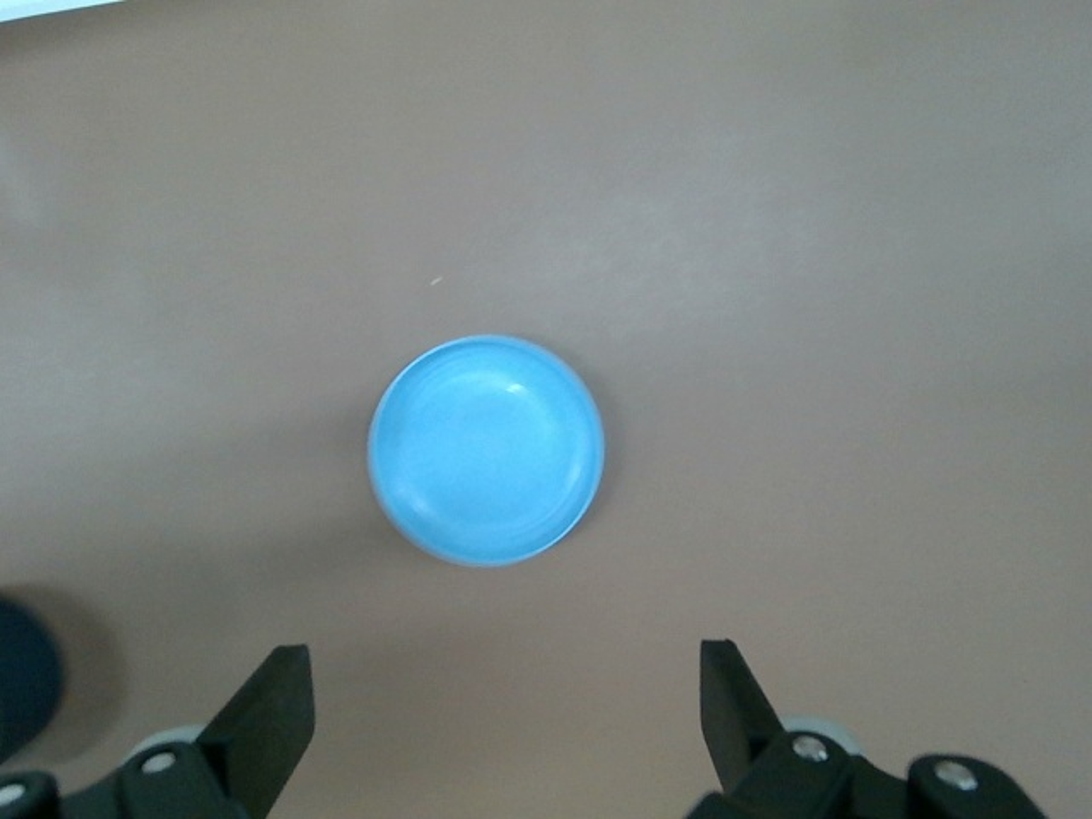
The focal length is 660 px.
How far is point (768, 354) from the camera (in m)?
0.571
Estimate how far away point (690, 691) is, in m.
0.608
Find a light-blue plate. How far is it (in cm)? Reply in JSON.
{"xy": [487, 427], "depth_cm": 57.4}
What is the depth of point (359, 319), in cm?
56.6
